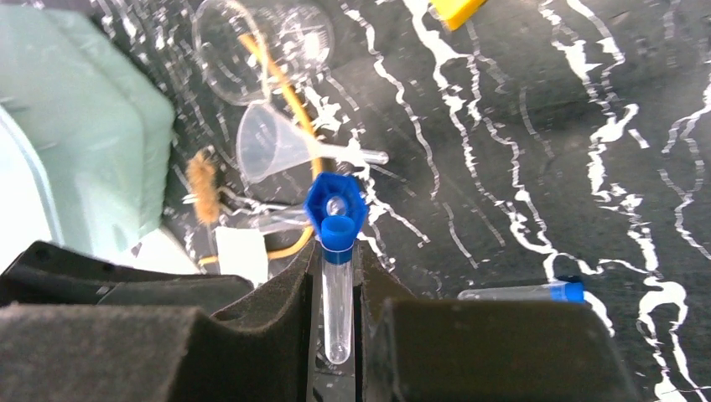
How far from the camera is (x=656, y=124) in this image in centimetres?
16.8

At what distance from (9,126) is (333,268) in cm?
28.1

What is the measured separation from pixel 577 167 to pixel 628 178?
0.024 meters

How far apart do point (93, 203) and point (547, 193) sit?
0.406 m

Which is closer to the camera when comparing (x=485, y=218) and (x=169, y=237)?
(x=485, y=218)

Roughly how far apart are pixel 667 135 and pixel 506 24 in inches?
3.64

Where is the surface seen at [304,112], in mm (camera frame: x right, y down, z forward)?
(-40, -72, 283)

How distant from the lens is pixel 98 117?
1.039 ft

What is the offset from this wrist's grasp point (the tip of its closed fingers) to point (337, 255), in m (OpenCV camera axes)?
(0.001, 0.002, -0.011)

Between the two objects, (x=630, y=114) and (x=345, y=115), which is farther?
(x=345, y=115)

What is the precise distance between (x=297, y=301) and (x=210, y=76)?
0.306 metres

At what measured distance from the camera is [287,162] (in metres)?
0.283

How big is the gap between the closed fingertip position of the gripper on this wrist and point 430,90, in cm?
12.5

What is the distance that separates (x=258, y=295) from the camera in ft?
0.288

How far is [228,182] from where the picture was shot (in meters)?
0.389

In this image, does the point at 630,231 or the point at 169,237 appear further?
the point at 169,237

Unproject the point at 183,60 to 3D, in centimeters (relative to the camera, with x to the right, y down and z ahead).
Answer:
(-16.3, -13.6, 34.0)

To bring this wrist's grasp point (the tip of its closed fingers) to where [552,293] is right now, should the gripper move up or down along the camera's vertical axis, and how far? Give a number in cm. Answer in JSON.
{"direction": "down", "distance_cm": 4.0}

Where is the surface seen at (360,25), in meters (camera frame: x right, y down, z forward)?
(0.003, -0.113, 0.227)

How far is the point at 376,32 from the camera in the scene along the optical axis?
0.732 feet

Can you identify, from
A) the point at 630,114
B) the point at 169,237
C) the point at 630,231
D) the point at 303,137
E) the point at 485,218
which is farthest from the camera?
the point at 169,237

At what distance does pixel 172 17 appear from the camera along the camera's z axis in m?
0.322

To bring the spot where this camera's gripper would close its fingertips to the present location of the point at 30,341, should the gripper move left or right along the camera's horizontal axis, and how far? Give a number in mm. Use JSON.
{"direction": "left", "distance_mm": 21}

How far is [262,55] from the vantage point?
0.281 metres

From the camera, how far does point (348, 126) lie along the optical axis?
0.269m

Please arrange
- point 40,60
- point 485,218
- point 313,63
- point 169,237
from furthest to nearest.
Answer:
point 169,237, point 40,60, point 313,63, point 485,218

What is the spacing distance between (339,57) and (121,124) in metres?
0.225
